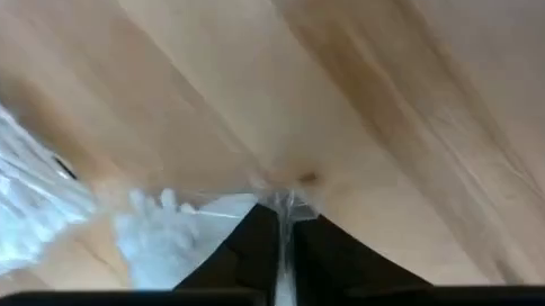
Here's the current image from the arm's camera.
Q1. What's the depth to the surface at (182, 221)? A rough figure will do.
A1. 0.13 m

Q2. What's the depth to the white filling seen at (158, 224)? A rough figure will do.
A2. 0.13 m

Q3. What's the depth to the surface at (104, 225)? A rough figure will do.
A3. 0.14 m

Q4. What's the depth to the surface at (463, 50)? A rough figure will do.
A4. 0.09 m

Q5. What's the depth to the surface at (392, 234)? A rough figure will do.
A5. 0.12 m

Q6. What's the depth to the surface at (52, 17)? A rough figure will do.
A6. 0.10 m

